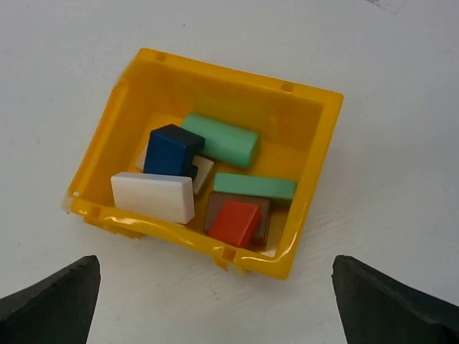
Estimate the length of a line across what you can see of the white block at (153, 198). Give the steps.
True span ~ 5.8 cm
Edge pixels: (112, 195), (193, 201)
Span in pixels = sqrt((193 - 112)**2 + (201 - 195)**2) = 81 px
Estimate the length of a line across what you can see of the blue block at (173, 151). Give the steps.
True span ~ 3.3 cm
Edge pixels: (148, 146), (195, 156)
Span in pixels = sqrt((195 - 148)**2 + (156 - 146)**2) = 48 px
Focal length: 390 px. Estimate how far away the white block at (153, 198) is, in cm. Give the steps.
Depth = focal length * true span / span in pixels = 390 * 5.8 / 81 = 27.9 cm
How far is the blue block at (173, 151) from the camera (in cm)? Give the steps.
Depth = focal length * true span / span in pixels = 390 * 3.3 / 48 = 26.8 cm
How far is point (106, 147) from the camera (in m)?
0.286
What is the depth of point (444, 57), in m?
0.304
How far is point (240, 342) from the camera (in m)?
0.276
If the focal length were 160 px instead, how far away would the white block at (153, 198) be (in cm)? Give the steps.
Depth = focal length * true span / span in pixels = 160 * 5.8 / 81 = 11.5 cm
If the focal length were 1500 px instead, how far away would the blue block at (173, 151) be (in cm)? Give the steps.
Depth = focal length * true span / span in pixels = 1500 * 3.3 / 48 = 103.1 cm
